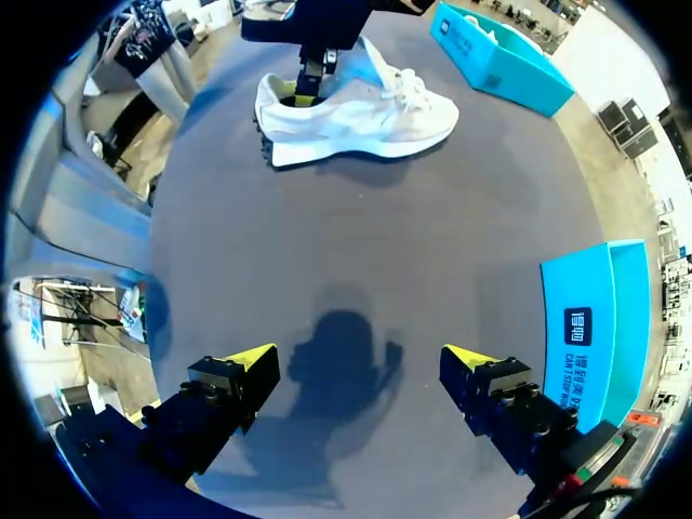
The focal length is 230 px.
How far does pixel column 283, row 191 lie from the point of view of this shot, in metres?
0.280
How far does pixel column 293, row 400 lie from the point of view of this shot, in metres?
0.237
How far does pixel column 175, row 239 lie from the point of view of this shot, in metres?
0.257
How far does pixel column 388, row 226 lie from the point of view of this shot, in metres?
0.281
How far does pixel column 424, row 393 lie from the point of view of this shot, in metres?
0.248
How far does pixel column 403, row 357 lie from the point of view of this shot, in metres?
0.255
